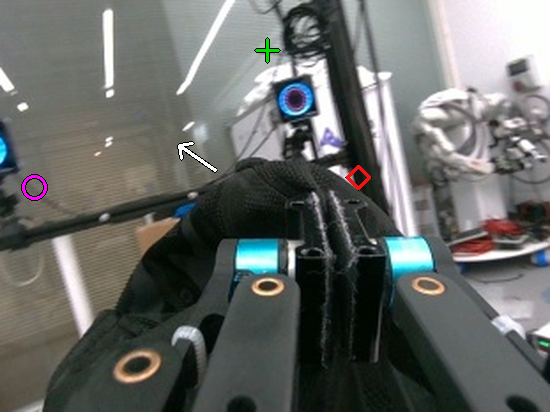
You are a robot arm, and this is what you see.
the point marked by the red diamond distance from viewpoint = 1.4 metres
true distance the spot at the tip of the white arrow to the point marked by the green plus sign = 0.9 metres
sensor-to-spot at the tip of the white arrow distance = 2.4 metres
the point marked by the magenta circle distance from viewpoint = 2.1 metres
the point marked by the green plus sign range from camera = 2.6 metres
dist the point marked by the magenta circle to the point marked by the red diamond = 1.7 metres
